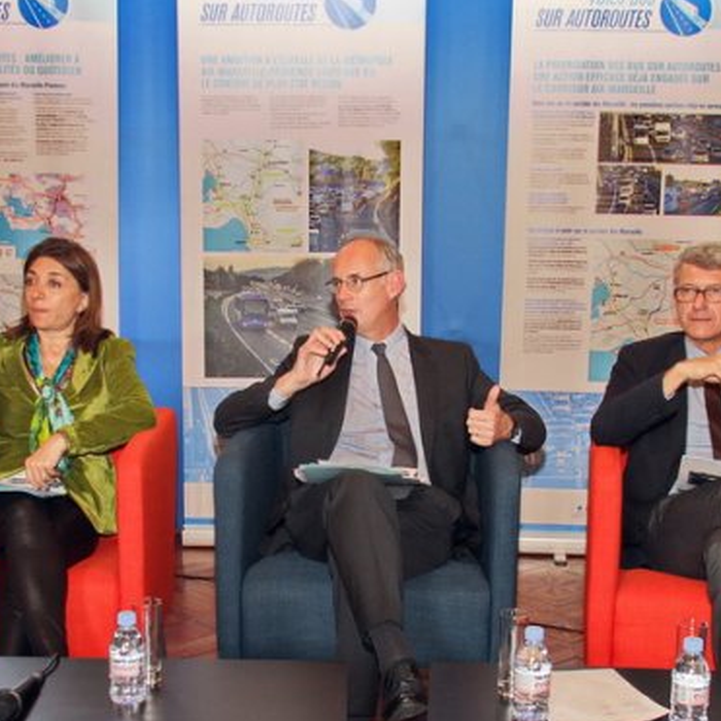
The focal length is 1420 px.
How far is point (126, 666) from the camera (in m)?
2.395
